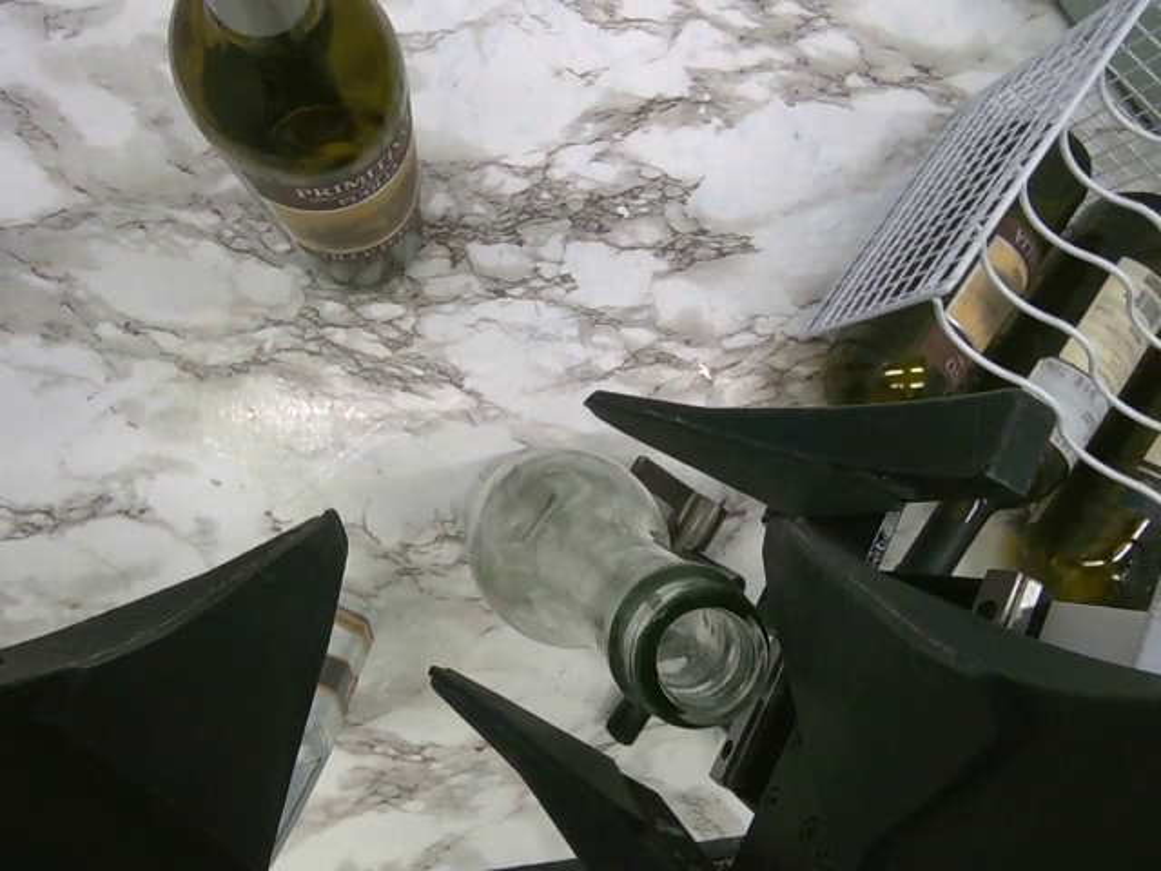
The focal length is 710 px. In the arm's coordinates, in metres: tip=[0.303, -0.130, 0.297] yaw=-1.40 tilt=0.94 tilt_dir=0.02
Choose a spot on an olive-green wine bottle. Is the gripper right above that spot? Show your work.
Olive-green wine bottle: pixel (1091, 543)
Spot straight below the gripper: (476, 500)
Offset right in the image ≈ 0.366 m
Offset up in the image ≈ -0.028 m
Image right, in the arm's axes = (cos(yaw), sin(yaw)) = (cos(-1.40), sin(-1.40)) = (0.170, -0.985)
Image up, in the arm's axes = (-sin(yaw), cos(yaw)) = (0.985, 0.170)
Move = offset right · image right + offset up · image up = 0.366 · (0.170, -0.985) + (-0.028) · (0.985, 0.170) = (0.035, -0.365) m
Target = tip + move = (0.303, -0.130) + (0.035, -0.365) = (0.338, -0.495) m
Distance to move = √(0.035² + (-0.365)²) = 0.367 m
Lined up (within 0.02 m)? 0.367 ≥ 0.02, so no
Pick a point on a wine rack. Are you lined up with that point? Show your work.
Wine rack: pixel (1025, 104)
Spot straight below the gripper: (476, 500)
Offset right in the image ≈ 0.281 m
Offset up in the image ≈ 0.211 m
Image right, in the arm's axes = (cos(yaw), sin(yaw)) = (cos(-1.40), sin(-1.40)) = (0.170, -0.985)
Image up, in the arm's axes = (-sin(yaw), cos(yaw)) = (0.985, 0.170)
Move = offset right · image right + offset up · image up = 0.281 · (0.170, -0.985) + 0.211 · (0.985, 0.170) = (0.256, -0.241) m
Target = tip + move = (0.303, -0.130) + (0.256, -0.241) = (0.559, -0.371) m
Distance to move = √(0.256² + (-0.241)²) = 0.352 m
Lined up (within 0.02 m)? 0.352 ≥ 0.02, so no
